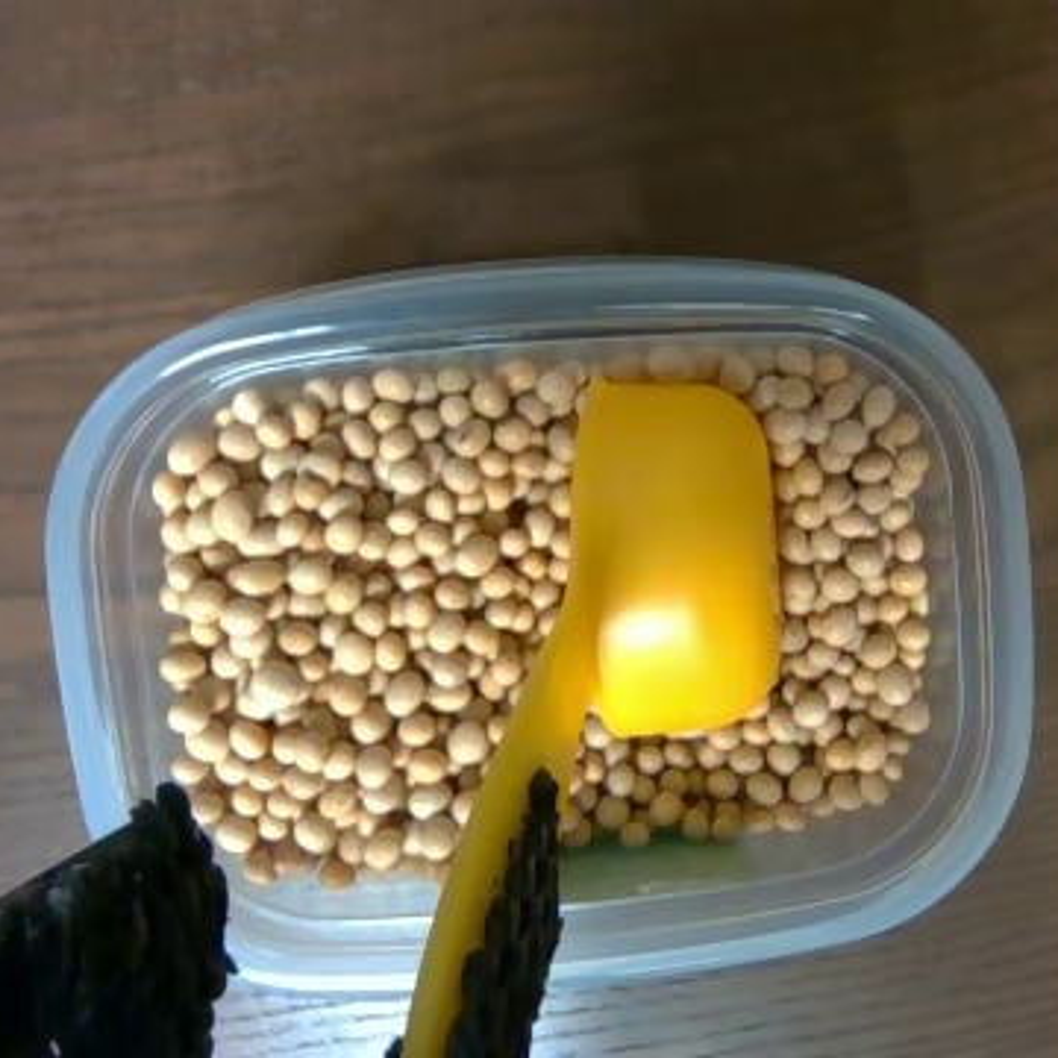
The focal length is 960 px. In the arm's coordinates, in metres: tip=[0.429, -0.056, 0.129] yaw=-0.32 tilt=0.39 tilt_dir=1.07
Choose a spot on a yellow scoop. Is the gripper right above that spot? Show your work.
Yellow scoop: at (656, 650)
Spot straight below the gripper: (637, 716)
Offset right in the picture ~ 0.003 m
Offset up in the picture ~ 0.011 m
Picture right, in the arm's axes = (cos(yaw), sin(yaw)) = (cos(-0.32), sin(-0.32)) = (0.949, -0.315)
Picture up, in the arm's axes = (-sin(yaw), cos(yaw)) = (0.315, 0.949)
Move = offset right * picture right + offset up * picture up = 0.003 * (0.949, -0.315) + 0.011 * (0.315, 0.949) = (0.006, 0.009) m
New position = tip + move = (0.429, -0.056) + (0.006, 0.009) = (0.435, -0.047) m
Distance to move = sqrt(0.006**2 + 0.009**2) = 0.011 m
Lined up (within 0.02 m)? 0.011 < 0.02, so yes
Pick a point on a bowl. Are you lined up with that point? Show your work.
Bowl: at (677, 906)
Spot straight below the gripper: (637, 716)
Offset right in the picture ~ 0.008 m
Offset up in the picture ~ -0.037 m
Picture right, in the arm's axes = (cos(yaw), sin(yaw)) = (cos(-0.32), sin(-0.32)) = (0.949, -0.315)
Picture up, in the arm's axes = (-sin(yaw), cos(yaw)) = (0.315, 0.949)
Move = offset right * picture right + offset up * picture up = 0.008 * (0.949, -0.315) + (-0.037) * (0.315, 0.949) = (-0.004, -0.038) m
New position = tip + move = (0.429, -0.056) + (-0.004, -0.038) = (0.425, -0.094) m
Distance to move = sqrt((-0.004)**2 + (-0.038)**2) = 0.038 m
Lined up (within 0.02 m)? 0.038 >= 0.02, so no
